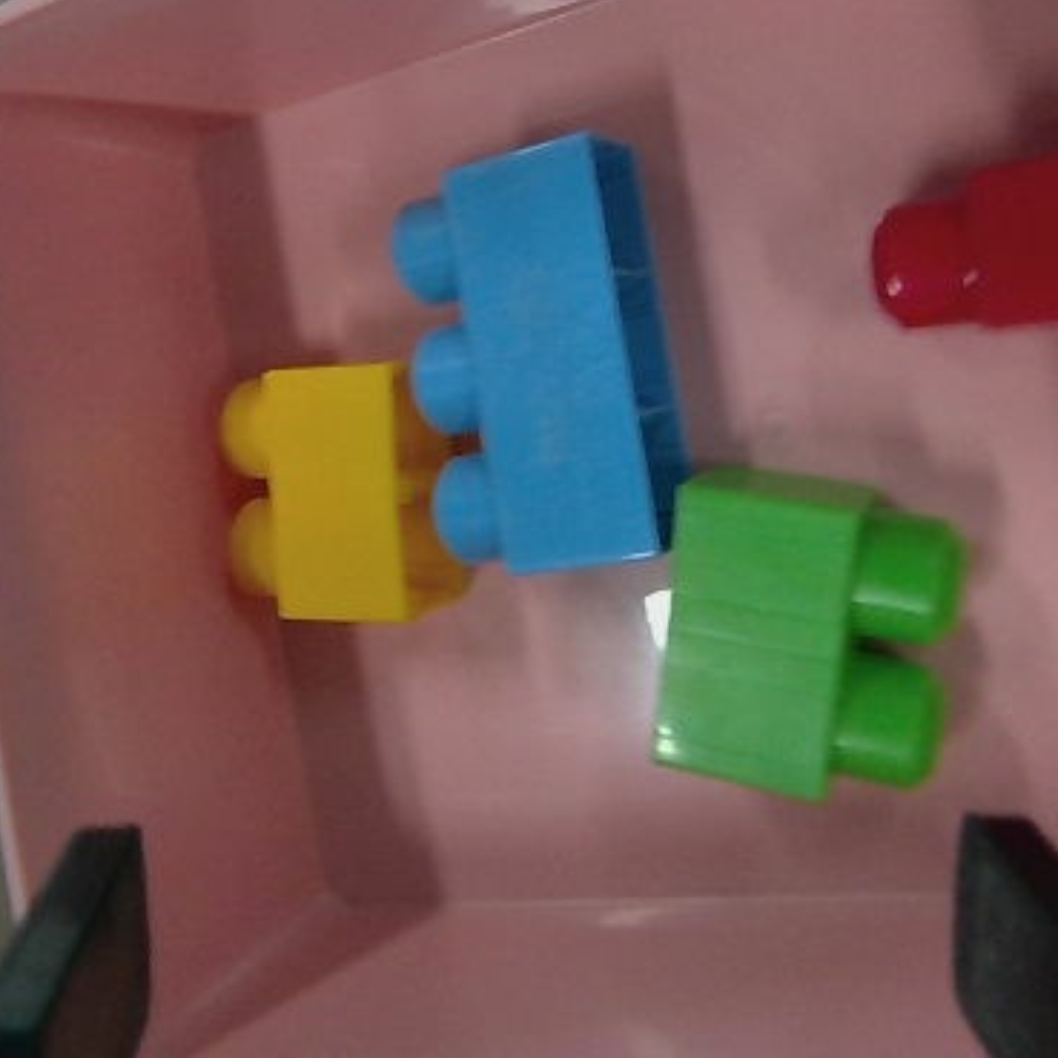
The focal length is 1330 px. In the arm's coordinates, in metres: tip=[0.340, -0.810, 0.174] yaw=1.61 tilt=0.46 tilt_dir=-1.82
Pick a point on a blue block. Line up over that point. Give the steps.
Blue block: at (557, 371)
Spot straight below the gripper: (777, 646)
Offset right in the picture ≈ -0.047 m
Offset up in the picture ≈ 0.059 m
Picture right, in the arm's axes = (cos(yaw), sin(yaw)) = (cos(1.61), sin(1.61)) = (-0.039, 0.999)
Picture up, in the arm's axes = (-sin(yaw), cos(yaw)) = (-0.999, -0.039)
Move = offset right × picture right + offset up × picture up = -0.047 × (-0.039, 0.999) + 0.059 × (-0.999, -0.039) = (-0.057, -0.049) m
Goal = tip + move = (0.340, -0.810) + (-0.057, -0.049) = (0.283, -0.859) m
Distance to move = √((-0.057)² + (-0.049)²) = 0.075 m
Lined up before the move (within 0.02 m)? 0.075 ≥ 0.02, so no
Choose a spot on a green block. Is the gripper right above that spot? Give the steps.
Green block: at (798, 569)
Spot straight below the gripper: (777, 646)
Offset right in the picture ≈ 0.005 m
Offset up in the picture ≈ 0.017 m
Picture right, in the arm's axes = (cos(yaw), sin(yaw)) = (cos(1.61), sin(1.61)) = (-0.039, 0.999)
Picture up, in the arm's axes = (-sin(yaw), cos(yaw)) = (-0.999, -0.039)
Move = offset right × picture right + offset up × picture up = 0.005 × (-0.039, 0.999) + 0.017 × (-0.999, -0.039) = (-0.017, 0.004) m
Goal = tip + move = (0.340, -0.810) + (-0.017, 0.004) = (0.323, -0.806) m
Distance to move = √((-0.017)² + 0.004²) = 0.017 m
Lined up (within 0.02 m)? 0.017 < 0.02, so yes
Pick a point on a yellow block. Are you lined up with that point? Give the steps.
Yellow block: at (339, 540)
Spot straight below the gripper: (777, 646)
Offset right in the picture ≈ -0.106 m
Offset up in the picture ≈ 0.019 m
Picture right, in the arm's axes = (cos(yaw), sin(yaw)) = (cos(1.61), sin(1.61)) = (-0.039, 0.999)
Picture up, in the arm's axes = (-sin(yaw), cos(yaw)) = (-0.999, -0.039)
Move = offset right × picture right + offset up × picture up = -0.106 × (-0.039, 0.999) + 0.019 × (-0.999, -0.039) = (-0.015, -0.107) m
Goal = tip + move = (0.340, -0.810) + (-0.015, -0.107) = (0.325, -0.917) m
Distance to move = √((-0.015)² + (-0.107)²) = 0.108 m
Lined up (within 0.02 m)? 0.108 ≥ 0.02, so no
